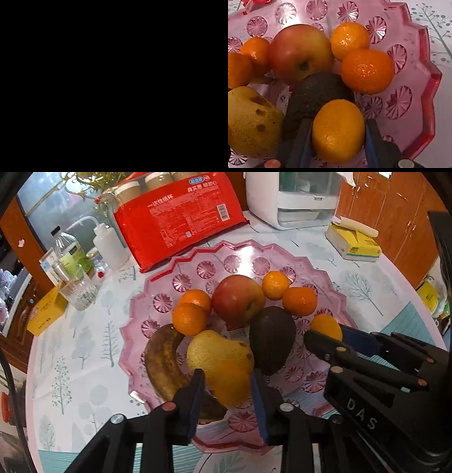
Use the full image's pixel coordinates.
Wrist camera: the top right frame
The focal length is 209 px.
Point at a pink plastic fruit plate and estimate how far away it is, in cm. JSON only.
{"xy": [419, 53], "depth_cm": 16.1}
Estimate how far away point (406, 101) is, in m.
0.15
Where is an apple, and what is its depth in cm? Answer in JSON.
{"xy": [301, 53], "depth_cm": 19.8}
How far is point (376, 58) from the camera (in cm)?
16.1
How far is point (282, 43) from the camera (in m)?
0.20
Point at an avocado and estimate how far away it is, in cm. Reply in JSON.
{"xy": [316, 98], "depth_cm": 16.4}
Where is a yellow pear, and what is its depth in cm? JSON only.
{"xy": [251, 122], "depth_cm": 15.7}
